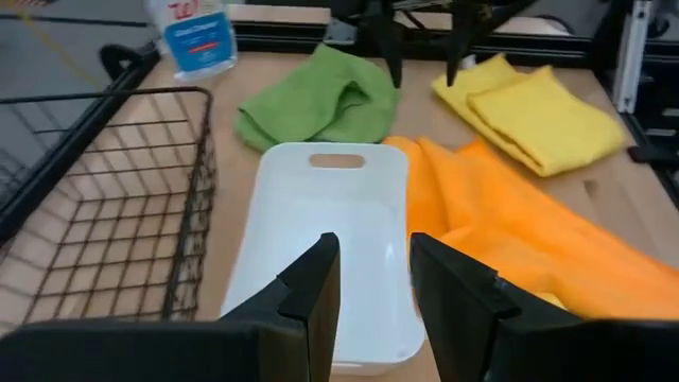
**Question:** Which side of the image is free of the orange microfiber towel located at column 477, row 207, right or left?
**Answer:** left

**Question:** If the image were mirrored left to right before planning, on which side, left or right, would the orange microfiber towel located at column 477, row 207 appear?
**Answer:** left

